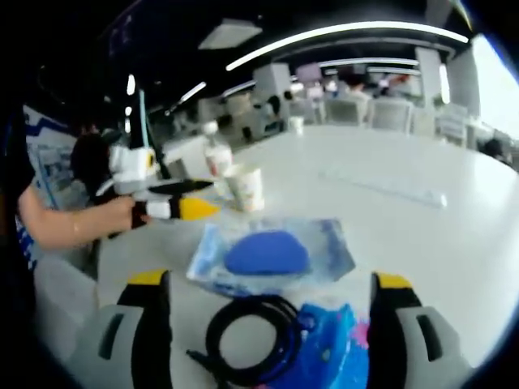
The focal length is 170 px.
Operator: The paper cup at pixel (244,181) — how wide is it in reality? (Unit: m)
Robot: Around 0.059 metres
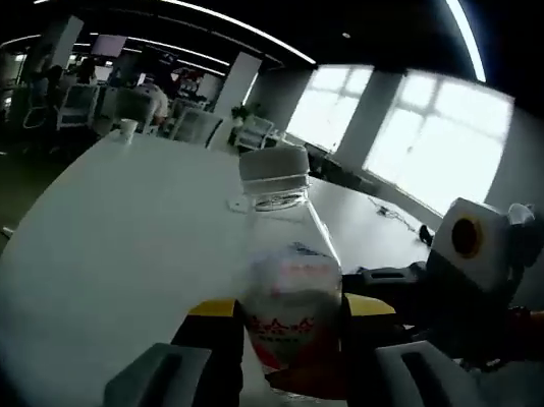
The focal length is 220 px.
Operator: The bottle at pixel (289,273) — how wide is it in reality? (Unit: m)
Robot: Around 0.041 metres
